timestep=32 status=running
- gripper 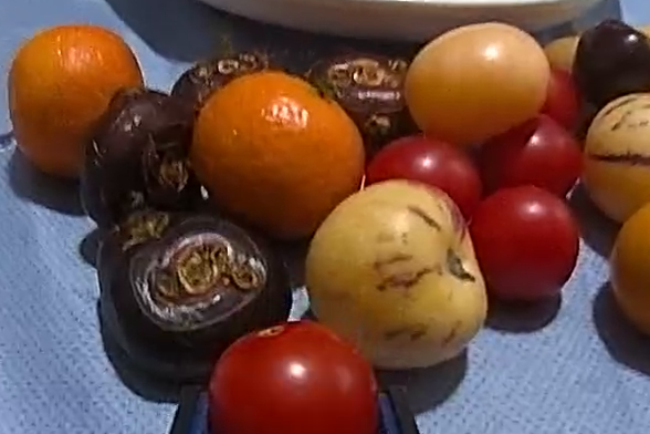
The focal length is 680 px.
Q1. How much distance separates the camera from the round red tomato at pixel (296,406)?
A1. 10.7 cm, roughly.

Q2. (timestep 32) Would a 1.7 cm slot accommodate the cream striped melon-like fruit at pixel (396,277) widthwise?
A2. no

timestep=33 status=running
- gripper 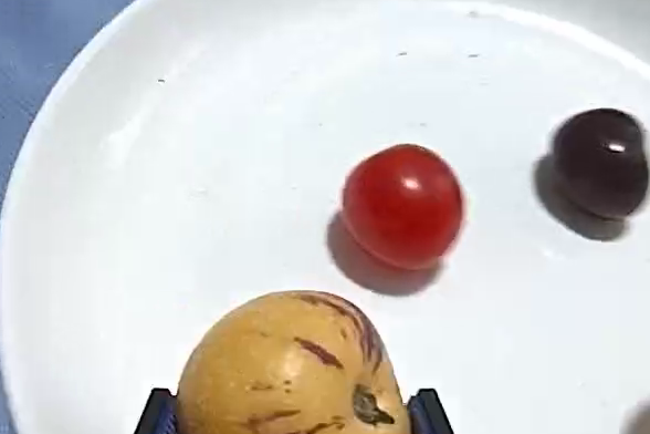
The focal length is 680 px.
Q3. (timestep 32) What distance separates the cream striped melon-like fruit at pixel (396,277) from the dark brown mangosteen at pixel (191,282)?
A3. Around 4.5 cm, point to point.

